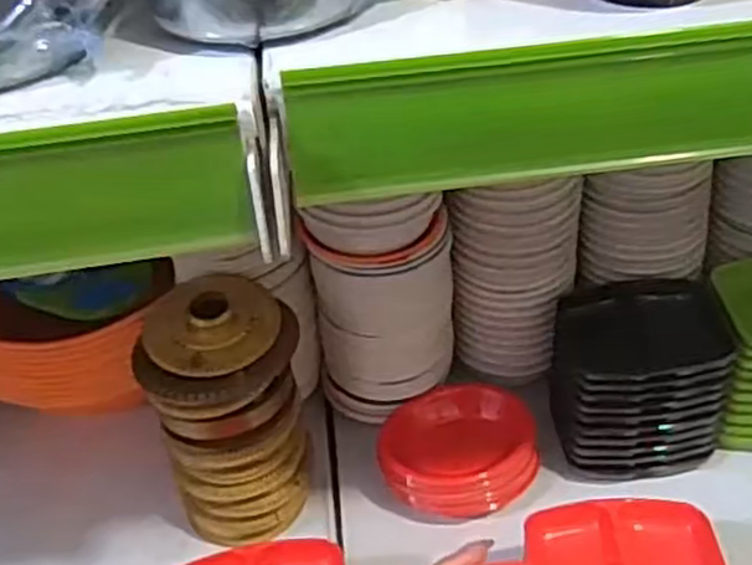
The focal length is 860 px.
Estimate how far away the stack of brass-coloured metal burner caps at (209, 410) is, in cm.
51.6
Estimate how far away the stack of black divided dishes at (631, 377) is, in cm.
56.0
